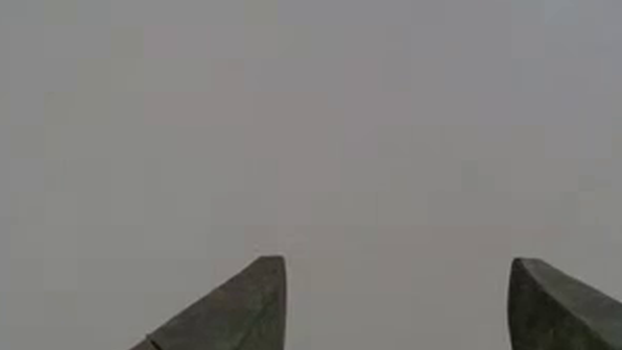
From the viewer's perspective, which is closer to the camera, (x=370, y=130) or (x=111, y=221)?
(x=111, y=221)

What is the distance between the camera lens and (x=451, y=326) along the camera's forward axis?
0.20 m

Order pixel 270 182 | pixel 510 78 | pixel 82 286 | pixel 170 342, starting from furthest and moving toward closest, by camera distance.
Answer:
1. pixel 510 78
2. pixel 270 182
3. pixel 82 286
4. pixel 170 342

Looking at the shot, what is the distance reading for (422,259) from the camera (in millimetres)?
208

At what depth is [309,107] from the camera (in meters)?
0.23

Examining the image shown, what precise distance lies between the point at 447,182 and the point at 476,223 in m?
0.02

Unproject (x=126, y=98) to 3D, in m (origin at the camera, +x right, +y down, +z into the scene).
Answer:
(-0.061, -0.025, 0.222)

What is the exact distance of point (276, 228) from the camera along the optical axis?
208mm

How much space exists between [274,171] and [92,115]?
0.06 m

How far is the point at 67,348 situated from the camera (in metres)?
0.19

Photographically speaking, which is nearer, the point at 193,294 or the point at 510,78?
the point at 193,294

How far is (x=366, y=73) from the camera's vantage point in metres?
0.24

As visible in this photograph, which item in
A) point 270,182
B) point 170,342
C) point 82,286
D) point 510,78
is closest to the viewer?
point 170,342

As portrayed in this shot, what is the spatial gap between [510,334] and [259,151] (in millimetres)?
138

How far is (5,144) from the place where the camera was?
211 millimetres

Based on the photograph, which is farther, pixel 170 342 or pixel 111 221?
pixel 111 221

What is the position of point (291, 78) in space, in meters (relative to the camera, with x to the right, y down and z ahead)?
(-0.007, -0.033, 0.232)

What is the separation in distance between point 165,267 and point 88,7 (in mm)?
100

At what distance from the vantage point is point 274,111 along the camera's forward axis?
8.88 inches

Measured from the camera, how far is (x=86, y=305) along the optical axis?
19.2 cm

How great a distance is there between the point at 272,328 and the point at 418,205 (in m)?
0.13

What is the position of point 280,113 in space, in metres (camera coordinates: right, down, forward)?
(-0.010, -0.020, 0.226)

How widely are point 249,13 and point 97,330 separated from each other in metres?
0.12
